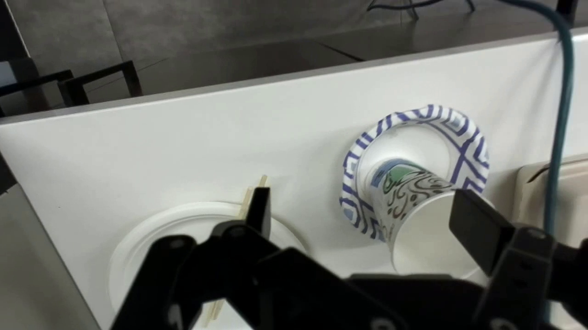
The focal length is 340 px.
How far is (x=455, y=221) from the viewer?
0.16 metres

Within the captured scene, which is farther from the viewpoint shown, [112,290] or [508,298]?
[112,290]

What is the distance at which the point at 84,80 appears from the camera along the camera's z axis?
1.409 ft

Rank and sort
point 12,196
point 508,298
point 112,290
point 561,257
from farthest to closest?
point 112,290 > point 12,196 > point 561,257 > point 508,298

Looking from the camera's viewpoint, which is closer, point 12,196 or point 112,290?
point 12,196

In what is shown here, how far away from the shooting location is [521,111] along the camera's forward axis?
350 millimetres

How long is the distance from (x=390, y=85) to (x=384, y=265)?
0.732ft

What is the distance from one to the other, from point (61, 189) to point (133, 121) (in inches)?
4.17

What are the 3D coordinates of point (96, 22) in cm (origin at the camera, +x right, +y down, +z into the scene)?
(-60.8, -43.8, 102.5)

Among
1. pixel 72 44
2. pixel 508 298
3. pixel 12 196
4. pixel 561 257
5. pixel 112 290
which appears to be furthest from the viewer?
pixel 72 44

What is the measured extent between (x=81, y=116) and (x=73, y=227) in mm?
122

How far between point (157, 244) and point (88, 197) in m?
0.29

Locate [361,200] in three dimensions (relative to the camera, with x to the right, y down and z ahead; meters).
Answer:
(0.070, 0.037, 0.362)

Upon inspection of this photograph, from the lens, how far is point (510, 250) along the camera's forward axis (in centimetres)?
9.9

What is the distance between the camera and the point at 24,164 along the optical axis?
0.32 metres

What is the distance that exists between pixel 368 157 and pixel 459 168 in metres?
0.10

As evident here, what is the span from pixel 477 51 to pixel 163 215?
1.140 feet

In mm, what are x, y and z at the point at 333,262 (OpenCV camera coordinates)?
(45, 117, 408)

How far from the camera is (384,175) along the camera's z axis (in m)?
0.33

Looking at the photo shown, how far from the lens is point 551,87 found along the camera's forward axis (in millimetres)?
343

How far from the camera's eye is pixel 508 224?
0.13 meters

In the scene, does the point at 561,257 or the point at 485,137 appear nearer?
the point at 561,257

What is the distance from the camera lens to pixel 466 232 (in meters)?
0.14
